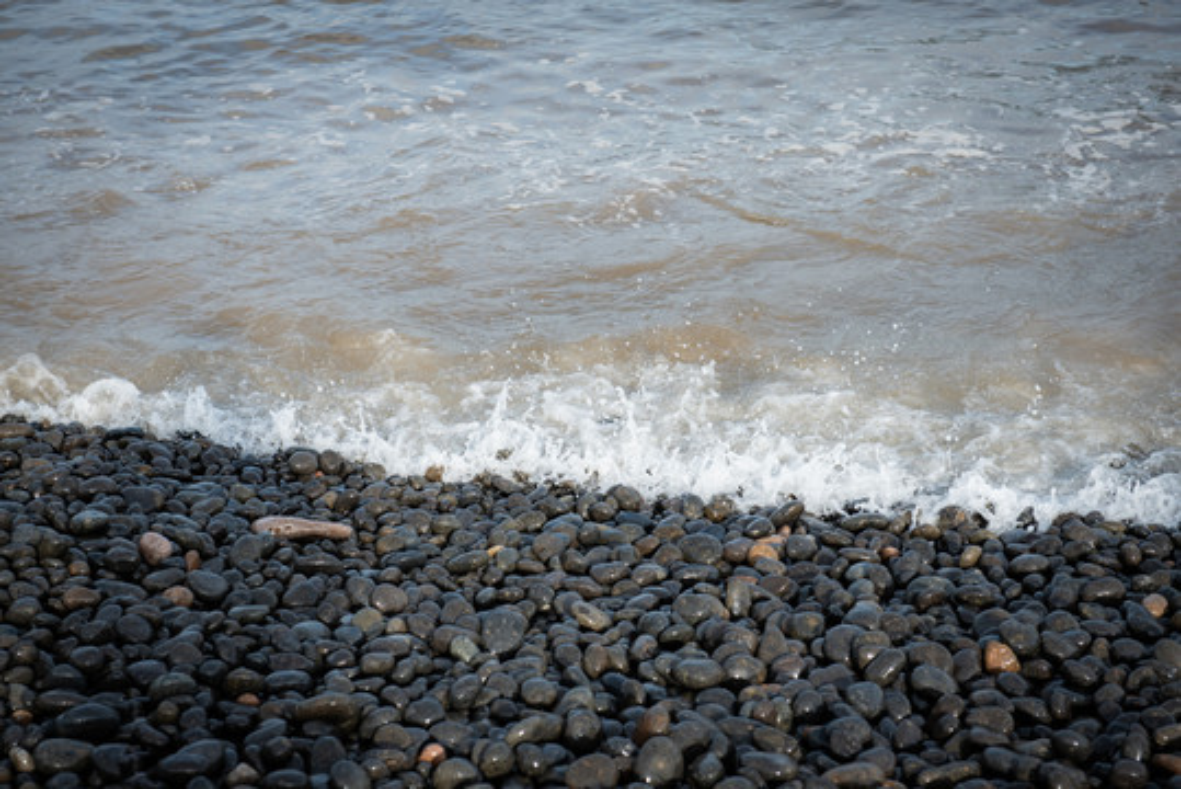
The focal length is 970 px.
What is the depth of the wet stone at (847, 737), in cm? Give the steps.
Edge pixels: (824, 741), (871, 741)
Real size ≈ 16.0 cm
Apparent size = 871 − 824 = 47 px
Distance from the camera = focal length × real size ÷ apparent size = 970 × 16.0 ÷ 47 = 330.2 cm
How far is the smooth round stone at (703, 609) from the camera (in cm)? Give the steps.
Edge pixels: (673, 613), (722, 602)
Real size ≈ 20.7 cm
Apparent size = √((722 − 673)² + (613 − 602)²) = 50 px
Distance from the camera = focal length × real size ÷ apparent size = 970 × 20.7 ÷ 50 = 401.6 cm
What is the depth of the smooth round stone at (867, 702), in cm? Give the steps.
Edge pixels: (845, 698), (884, 698)
Real size ≈ 13.9 cm
Apparent size = 884 − 845 = 39 px
Distance from the camera = focal length × real size ÷ apparent size = 970 × 13.9 ÷ 39 = 345.7 cm
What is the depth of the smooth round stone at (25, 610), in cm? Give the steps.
Edge pixels: (6, 611), (40, 611)
Real size ≈ 14.0 cm
Apparent size = 40 − 6 = 34 px
Distance from the camera = focal length × real size ÷ apparent size = 970 × 14.0 ÷ 34 = 399.4 cm
